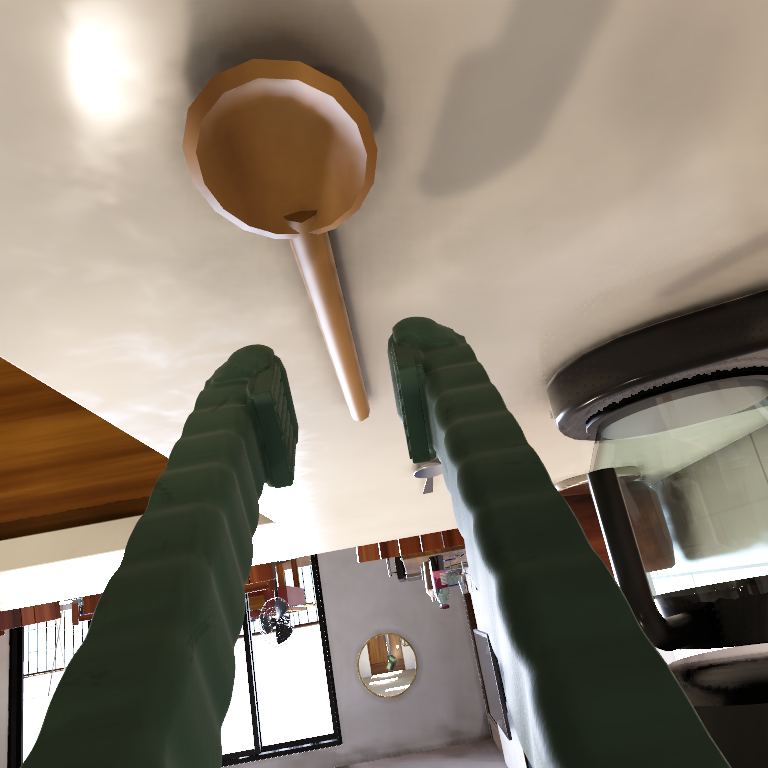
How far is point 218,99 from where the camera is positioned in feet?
0.486

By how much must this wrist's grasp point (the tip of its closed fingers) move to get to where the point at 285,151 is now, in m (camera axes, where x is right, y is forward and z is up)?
(-0.012, -0.053, 0.067)

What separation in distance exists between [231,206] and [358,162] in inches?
1.53

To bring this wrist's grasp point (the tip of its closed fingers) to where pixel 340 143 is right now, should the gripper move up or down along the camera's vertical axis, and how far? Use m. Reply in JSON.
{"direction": "up", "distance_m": 0.067}

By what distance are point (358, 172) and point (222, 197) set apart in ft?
0.127

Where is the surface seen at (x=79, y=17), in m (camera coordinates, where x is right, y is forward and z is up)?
(-0.064, 0.138, 0.077)

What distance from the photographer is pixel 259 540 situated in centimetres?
93.5

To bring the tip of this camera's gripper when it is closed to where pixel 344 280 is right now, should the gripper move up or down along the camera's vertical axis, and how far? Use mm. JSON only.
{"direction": "up", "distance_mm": 44}

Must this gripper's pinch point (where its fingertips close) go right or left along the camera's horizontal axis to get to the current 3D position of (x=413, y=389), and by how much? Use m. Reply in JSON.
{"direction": "right", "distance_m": 0.024}

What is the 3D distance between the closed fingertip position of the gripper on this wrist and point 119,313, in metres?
0.097

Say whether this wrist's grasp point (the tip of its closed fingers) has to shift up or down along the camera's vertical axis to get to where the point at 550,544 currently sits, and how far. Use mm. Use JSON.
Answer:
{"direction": "down", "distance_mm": 24}

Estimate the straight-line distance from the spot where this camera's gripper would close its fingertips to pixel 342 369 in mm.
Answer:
89

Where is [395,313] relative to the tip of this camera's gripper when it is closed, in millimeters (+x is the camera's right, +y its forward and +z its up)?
(20, 68, 35)

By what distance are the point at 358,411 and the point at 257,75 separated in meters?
0.261

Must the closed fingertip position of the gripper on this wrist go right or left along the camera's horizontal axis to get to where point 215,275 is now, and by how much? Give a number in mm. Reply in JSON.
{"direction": "left", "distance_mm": 48}

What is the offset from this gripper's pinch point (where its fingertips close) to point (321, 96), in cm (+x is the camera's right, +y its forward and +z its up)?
(0.0, -7.9, 7.0)

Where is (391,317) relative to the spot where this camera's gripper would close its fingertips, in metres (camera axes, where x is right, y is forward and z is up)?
(0.018, 0.072, 0.033)

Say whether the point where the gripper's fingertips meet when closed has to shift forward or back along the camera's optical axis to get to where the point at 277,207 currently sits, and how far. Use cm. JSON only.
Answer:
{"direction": "back", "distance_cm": 3.6}

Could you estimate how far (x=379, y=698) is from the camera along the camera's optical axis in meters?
5.888

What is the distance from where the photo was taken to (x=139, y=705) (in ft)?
0.290
